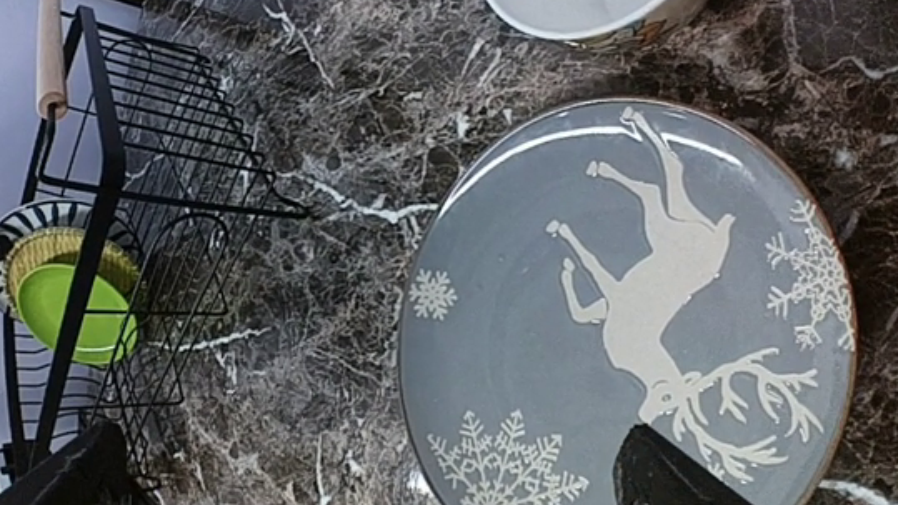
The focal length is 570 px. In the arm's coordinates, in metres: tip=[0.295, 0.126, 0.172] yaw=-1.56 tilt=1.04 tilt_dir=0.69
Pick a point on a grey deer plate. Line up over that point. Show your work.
Grey deer plate: pixel (637, 324)
Where the gripper would land: (665, 383)
Error right in the image: about -0.012 m
Error up in the image: about 0.025 m
Image right, in the arm's axes = (cos(yaw), sin(yaw)) = (cos(-1.56), sin(-1.56)) = (0.011, -1.000)
Image up, in the arm's axes = (-sin(yaw), cos(yaw)) = (1.000, 0.011)
Move = error right * image right + error up * image up = -0.012 * (0.011, -1.000) + 0.025 * (1.000, 0.011) = (0.025, 0.012) m
Goal = tip + move = (0.295, 0.126) + (0.025, 0.012) = (0.320, 0.138) m
Length of the move = sqrt(0.025^2 + 0.012^2) = 0.028 m
Already lined up (within 0.02 m)? 0.028 >= 0.02, so no
